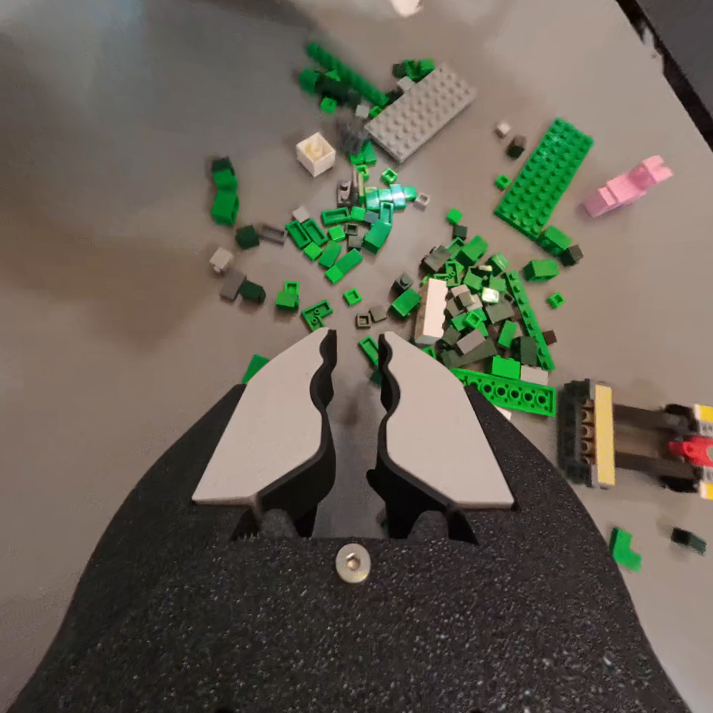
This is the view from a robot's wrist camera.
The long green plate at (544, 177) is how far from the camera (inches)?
About 7.9 in.
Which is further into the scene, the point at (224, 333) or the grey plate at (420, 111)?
The grey plate at (420, 111) is the farther one.
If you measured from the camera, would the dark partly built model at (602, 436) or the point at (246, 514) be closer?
The point at (246, 514), it seems.
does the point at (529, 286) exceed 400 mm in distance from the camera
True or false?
False
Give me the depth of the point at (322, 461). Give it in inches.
It's roughly 2.8 in from the lens.
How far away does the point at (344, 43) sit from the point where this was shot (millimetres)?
206 mm, roughly.
